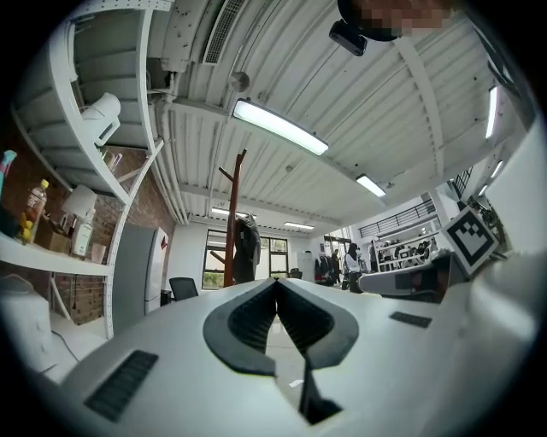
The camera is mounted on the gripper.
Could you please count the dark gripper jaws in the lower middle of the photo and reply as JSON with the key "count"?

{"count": 2}

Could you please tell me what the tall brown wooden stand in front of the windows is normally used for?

Hanging coats and other clothes

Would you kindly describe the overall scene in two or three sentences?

This is a wide, fisheye view of a bright indoor workspace with a white ribbed ceiling and long lights. Shelves holding bottles and other items stand against a brick wall on the left, while windows and more shelving are visible towards the back. A dark pair of gripper jaws is in the foreground.

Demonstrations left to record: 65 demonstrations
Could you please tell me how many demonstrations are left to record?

There are 65 demonstrations left to record.

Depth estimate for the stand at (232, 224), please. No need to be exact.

0.5 metres

